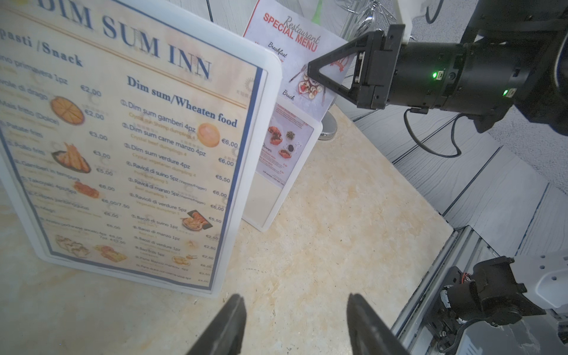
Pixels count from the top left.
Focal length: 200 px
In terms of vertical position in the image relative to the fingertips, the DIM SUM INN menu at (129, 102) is further up.
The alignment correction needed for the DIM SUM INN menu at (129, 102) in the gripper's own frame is 4.9 inches left and 2.9 inches up.
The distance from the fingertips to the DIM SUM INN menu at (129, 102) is 6.9 inches.
